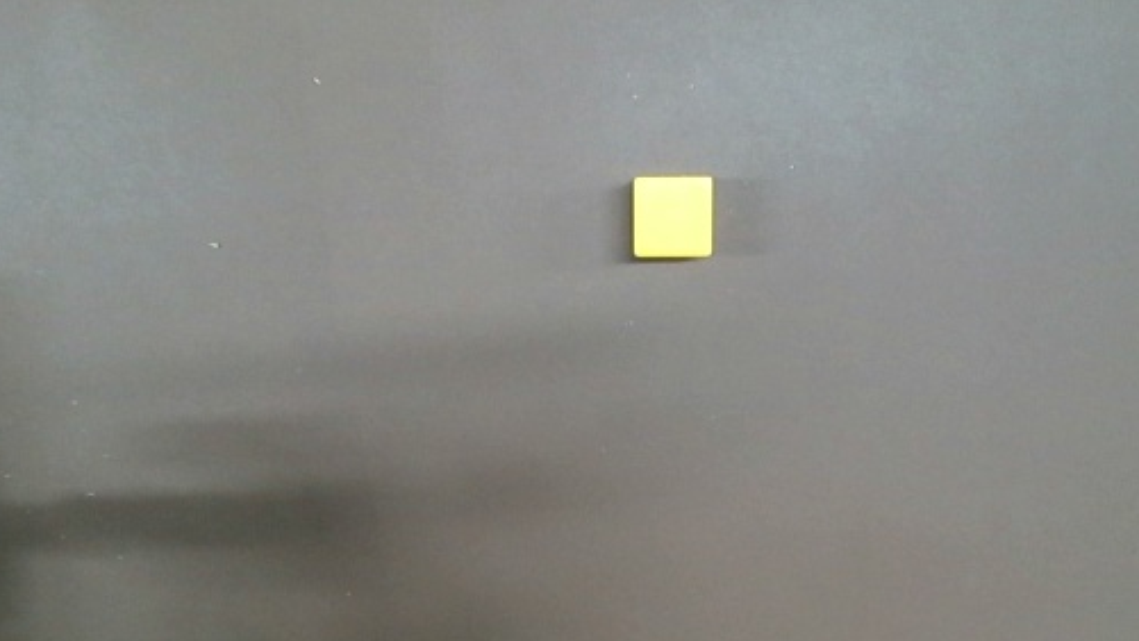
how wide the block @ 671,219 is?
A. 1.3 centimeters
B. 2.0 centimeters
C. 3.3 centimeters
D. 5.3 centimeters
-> D
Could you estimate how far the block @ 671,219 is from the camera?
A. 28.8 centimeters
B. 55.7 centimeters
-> B
